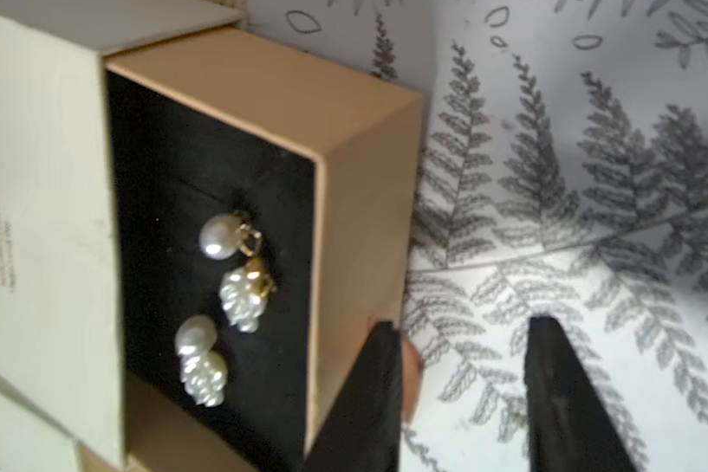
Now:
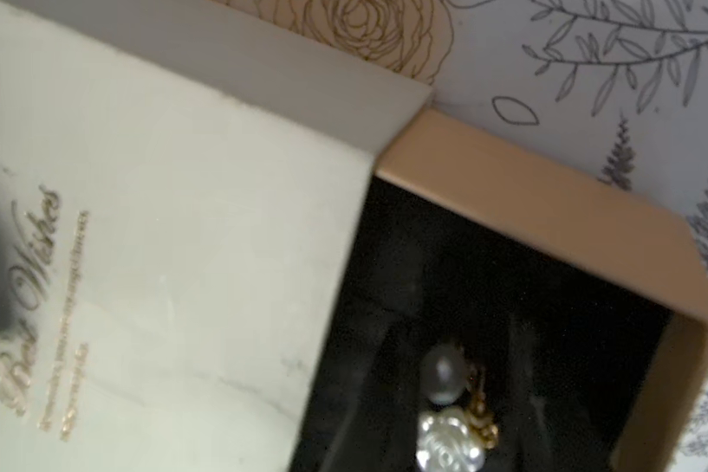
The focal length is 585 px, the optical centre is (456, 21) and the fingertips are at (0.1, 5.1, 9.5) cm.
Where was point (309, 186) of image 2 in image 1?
[73, 84]
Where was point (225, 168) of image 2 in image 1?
[33, 79]
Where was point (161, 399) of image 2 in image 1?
[49, 258]
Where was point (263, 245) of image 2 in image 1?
[64, 134]
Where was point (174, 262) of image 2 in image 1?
[29, 154]
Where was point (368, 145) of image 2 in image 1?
[101, 46]
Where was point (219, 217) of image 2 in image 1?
[40, 117]
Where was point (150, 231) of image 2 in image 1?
[13, 133]
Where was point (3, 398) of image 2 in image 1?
out of view
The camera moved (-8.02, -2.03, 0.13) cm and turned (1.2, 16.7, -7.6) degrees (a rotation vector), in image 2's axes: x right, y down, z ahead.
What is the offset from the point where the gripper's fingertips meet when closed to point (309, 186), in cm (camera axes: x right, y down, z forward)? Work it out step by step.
Same point in image 1: (73, 84)
Lens distortion: small
Without the rotation = (73, 84) rotated by (-1.2, -16.7, 7.6) degrees = (-248, 37)
Disparity in x = -248 − 309 = -557 px
Pixels from centre = -248 − 456 = -704 px
Depth = (focal length × move right − pixels from centre × move ahead) / disparity = (585 × (-8.02) − (-704) × 0.13) / (-557) = (-4691.7 − (-91.52)) / (-557) = -4600.18 / (-557) = 8.3 cm
Right of the camera = (x − centre x) × depth / focal length = (309 − 456) × 8.3 / 585 = -2.1 cm
Down from the camera = (y − centre y) × depth / focal length = (186 − 21) × 8.3 / 585 = 2.3 cm
From the fingertips = (right, down, depth) − fingertips = (-2.1, 2.3, 8.3) − (0.1, 5.1, 9.5) = (-2.2, -2.8, -1.2) cm
Between the fingers? no
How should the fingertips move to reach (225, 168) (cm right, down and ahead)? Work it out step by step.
Same point in image 1: (33, 79)
Lens distortion: small
Without the rotation = (33, 79) rotated by (-1.2, -16.7, 7.6) degrees = (-316, 24)
Disparity in x = -316 − 225 = -541 px
Pixels from centre = -316 − 456 = -772 px
Depth = (focal length × move right − pixels from centre × move ahead) / disparity = (585 × (-8.02) − (-772) × 0.13) / (-541) = (-4691.7 − (-100.36)) / (-541) = -4591.34 / (-541) = 8.5 cm
Right of the camera = (x − centre x) × depth / focal length = (225 − 456) × 8.5 / 585 = -3.4 cm
Down from the camera = (y − centre y) × depth / focal length = (168 − 21) × 8.5 / 585 = 2.1 cm
From the fingertips = (right, down, depth) − fingertips = (-3.4, 2.1, 8.5) − (0.1, 5.1, 9.5) = (-3.5, -3.0, -1.0) cm
Between the fingers? no
